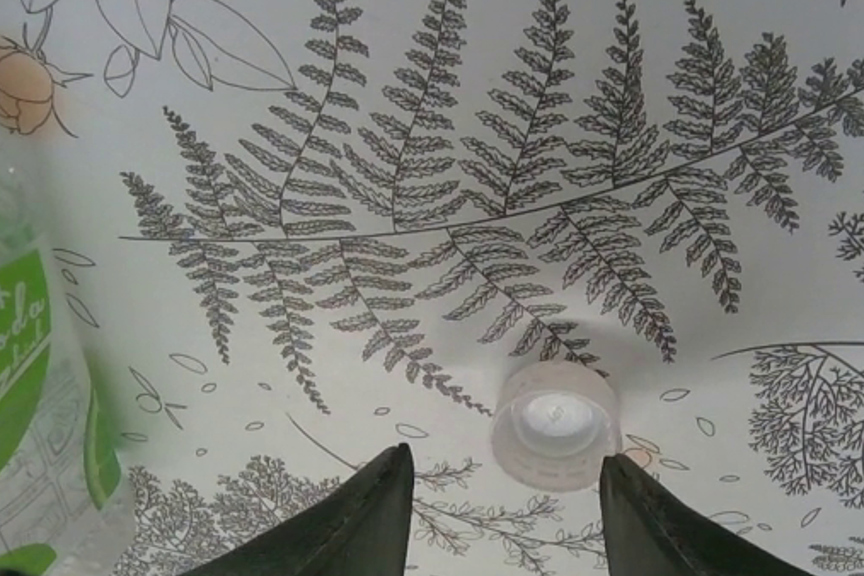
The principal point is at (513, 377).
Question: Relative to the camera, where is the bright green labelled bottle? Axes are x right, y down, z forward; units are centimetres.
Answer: (-10.9, 3.3, 15.6)

